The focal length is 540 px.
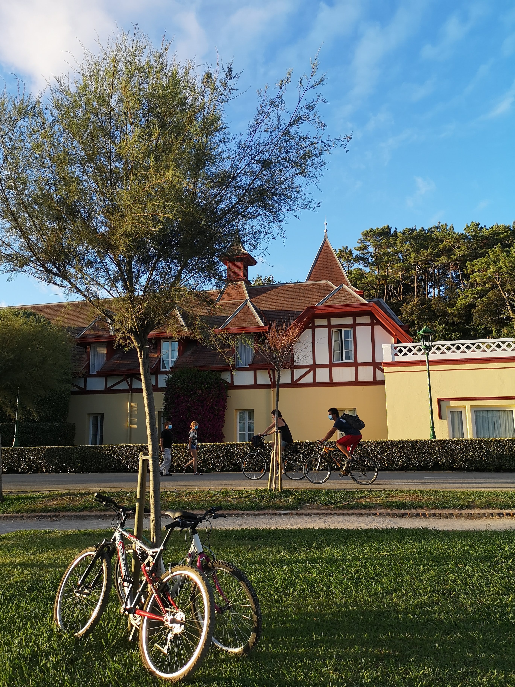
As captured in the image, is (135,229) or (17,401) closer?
(135,229)

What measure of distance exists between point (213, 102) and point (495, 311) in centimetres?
3449

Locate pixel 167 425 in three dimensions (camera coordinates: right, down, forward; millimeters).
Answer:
(-2818, 2575, 16938)

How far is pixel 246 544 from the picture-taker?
6820 mm

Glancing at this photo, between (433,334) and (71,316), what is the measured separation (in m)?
25.0

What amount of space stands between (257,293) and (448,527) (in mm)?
19530

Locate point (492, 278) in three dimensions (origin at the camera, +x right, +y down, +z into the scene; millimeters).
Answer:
(16165, -4470, 36969)

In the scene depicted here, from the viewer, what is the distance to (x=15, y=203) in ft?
21.5

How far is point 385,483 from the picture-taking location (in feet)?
43.3

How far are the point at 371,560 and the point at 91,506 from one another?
6.90 m

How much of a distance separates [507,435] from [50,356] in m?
16.8

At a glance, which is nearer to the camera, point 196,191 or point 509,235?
point 196,191

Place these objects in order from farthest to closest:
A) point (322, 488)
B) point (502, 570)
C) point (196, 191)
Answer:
1. point (322, 488)
2. point (196, 191)
3. point (502, 570)

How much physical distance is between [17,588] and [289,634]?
2835mm

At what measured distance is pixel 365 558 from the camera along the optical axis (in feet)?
19.2

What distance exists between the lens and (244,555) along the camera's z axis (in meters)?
6.13

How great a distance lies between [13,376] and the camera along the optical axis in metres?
17.3

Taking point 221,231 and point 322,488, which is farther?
point 322,488

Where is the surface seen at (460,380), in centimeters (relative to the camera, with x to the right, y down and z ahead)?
(728, 133, 1931)

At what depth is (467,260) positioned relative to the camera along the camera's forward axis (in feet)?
135

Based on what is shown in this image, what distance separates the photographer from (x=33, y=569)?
582 cm

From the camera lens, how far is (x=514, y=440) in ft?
52.3

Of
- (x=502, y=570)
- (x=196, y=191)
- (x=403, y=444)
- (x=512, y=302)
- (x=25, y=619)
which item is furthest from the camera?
(x=512, y=302)
